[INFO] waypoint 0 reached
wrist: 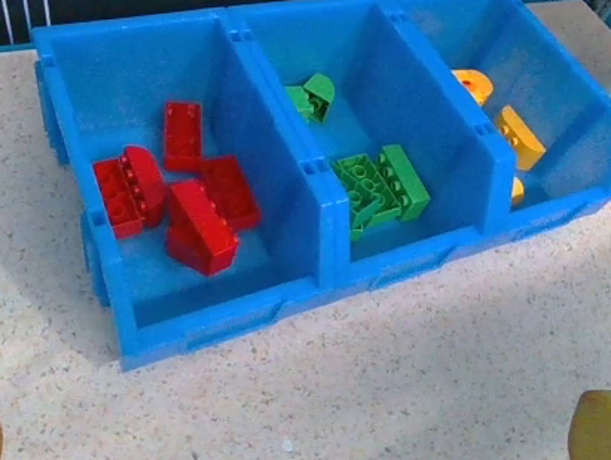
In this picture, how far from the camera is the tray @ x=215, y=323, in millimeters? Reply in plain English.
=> From the lens, the tray @ x=215, y=323 is about 379 mm away.
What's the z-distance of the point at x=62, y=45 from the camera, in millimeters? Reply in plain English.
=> The point at x=62, y=45 has a depth from the camera of 410 mm.
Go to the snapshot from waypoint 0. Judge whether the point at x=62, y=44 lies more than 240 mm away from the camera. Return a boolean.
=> True
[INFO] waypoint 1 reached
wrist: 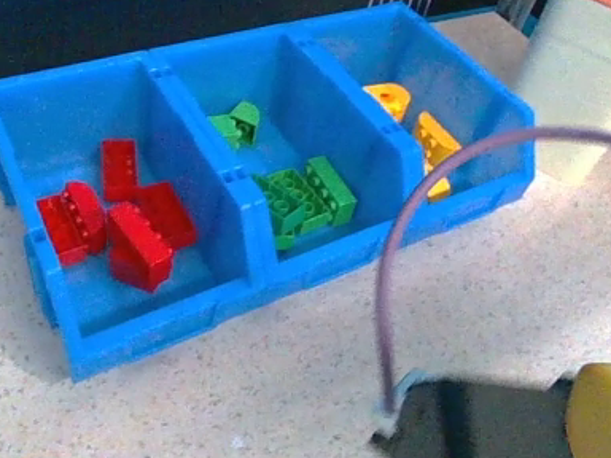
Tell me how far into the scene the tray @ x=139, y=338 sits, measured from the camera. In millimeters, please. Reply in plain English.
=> The distance from the camera to the tray @ x=139, y=338 comes out to 433 mm.
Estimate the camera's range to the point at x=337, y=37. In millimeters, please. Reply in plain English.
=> The distance between the lens and the point at x=337, y=37 is 650 mm.
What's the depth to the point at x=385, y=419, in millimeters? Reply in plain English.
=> The point at x=385, y=419 has a depth from the camera of 487 mm.
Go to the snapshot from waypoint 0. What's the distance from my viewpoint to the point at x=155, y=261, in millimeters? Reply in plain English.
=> Seen from the camera, the point at x=155, y=261 lies at a depth of 448 mm.
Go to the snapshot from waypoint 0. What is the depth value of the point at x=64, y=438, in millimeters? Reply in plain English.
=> The scene depth at the point at x=64, y=438 is 369 mm.
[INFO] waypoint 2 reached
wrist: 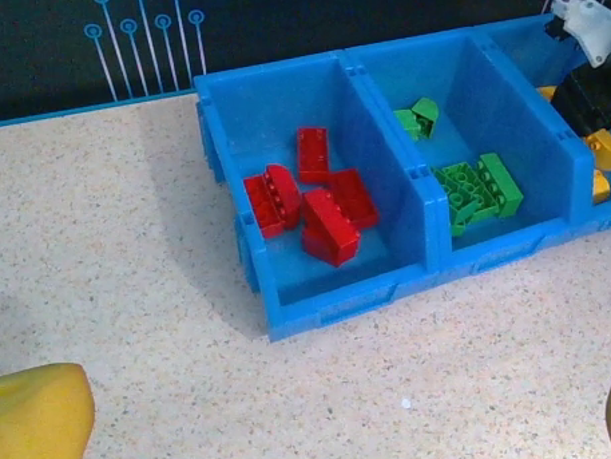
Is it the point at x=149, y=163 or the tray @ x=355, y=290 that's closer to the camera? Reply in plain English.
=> Of the two, the point at x=149, y=163 and the tray @ x=355, y=290, the one nearest the camera is the tray @ x=355, y=290.
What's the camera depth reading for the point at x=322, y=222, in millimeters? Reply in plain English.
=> Measured from the camera, the point at x=322, y=222 is 456 mm away.
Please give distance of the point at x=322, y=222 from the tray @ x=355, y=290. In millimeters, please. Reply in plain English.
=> Measured point to point, the point at x=322, y=222 and the tray @ x=355, y=290 are 67 mm apart.
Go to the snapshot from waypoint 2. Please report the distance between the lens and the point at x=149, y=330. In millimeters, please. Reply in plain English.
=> The distance from the camera to the point at x=149, y=330 comes out to 466 mm.
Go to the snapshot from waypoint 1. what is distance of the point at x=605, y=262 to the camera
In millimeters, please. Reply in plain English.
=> The distance from the camera to the point at x=605, y=262 comes out to 643 mm.
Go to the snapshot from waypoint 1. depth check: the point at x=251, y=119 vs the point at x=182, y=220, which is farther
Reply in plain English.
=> In terms of distance to the camera, between the point at x=251, y=119 and the point at x=182, y=220 the larger belongs to the point at x=251, y=119.
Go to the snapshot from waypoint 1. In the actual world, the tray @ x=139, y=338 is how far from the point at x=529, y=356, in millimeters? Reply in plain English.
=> A straight line from the tray @ x=139, y=338 to the point at x=529, y=356 would be 329 mm long.
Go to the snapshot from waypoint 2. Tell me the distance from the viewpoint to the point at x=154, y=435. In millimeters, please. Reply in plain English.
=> Along the camera's viewing axis, the point at x=154, y=435 is 419 mm out.
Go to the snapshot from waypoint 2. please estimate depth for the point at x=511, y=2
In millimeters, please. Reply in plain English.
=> The distance between the lens and the point at x=511, y=2 is 703 mm.
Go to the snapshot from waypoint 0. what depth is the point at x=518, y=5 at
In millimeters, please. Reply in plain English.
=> From where the picture was taken, the point at x=518, y=5 is about 576 mm away.
